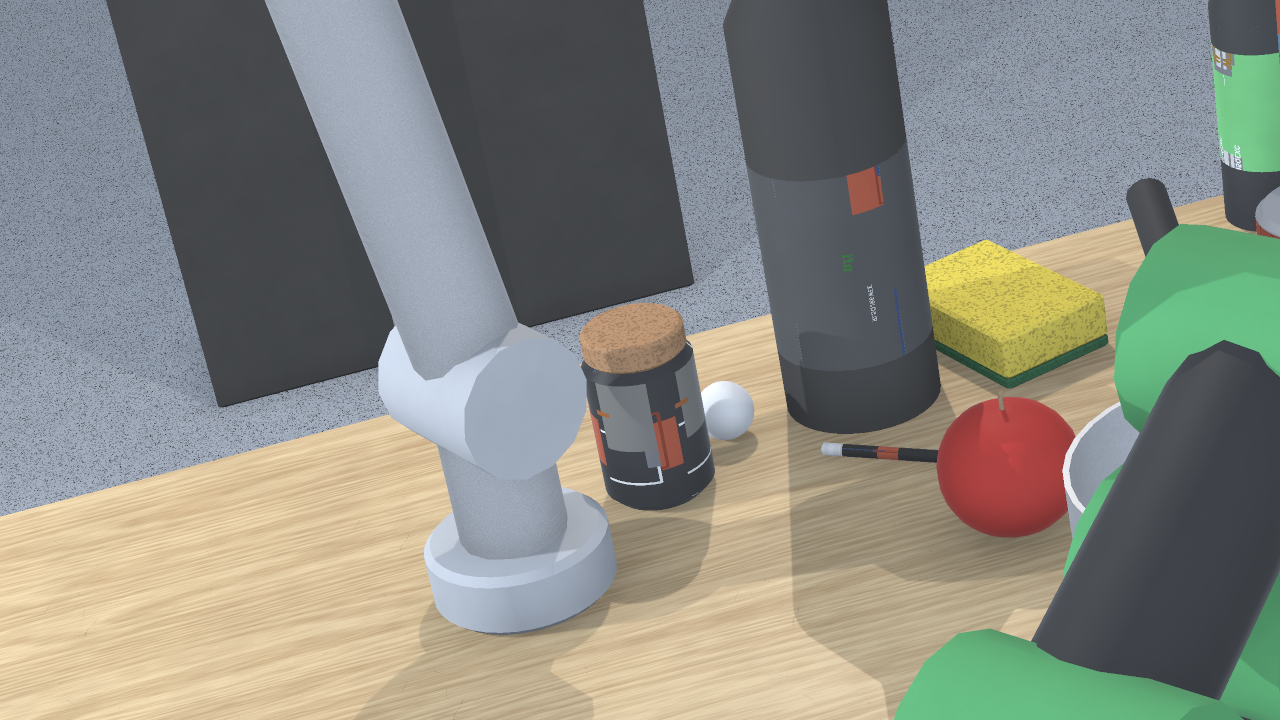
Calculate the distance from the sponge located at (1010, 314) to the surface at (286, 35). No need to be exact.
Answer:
0.5 meters
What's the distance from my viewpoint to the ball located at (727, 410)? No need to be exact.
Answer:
1.5 meters
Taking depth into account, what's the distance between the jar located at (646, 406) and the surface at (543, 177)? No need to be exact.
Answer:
1.7 meters
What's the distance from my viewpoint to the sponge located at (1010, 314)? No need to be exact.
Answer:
1.6 meters
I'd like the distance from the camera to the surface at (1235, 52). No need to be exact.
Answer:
1.6 meters
